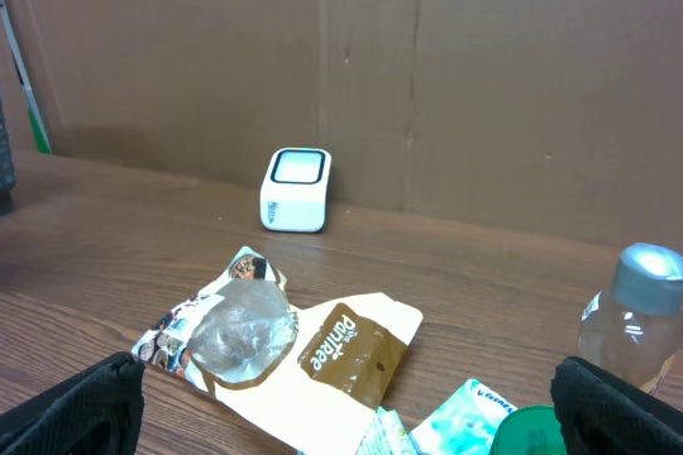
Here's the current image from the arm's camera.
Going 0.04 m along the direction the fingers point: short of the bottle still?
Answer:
yes
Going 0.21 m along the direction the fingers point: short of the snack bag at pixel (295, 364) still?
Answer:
no
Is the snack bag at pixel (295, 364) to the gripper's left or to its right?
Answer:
left
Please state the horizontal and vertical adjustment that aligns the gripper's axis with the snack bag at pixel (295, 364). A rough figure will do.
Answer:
0.04 m to the left; 0.13 m down
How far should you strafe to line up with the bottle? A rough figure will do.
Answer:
0.14 m to the right
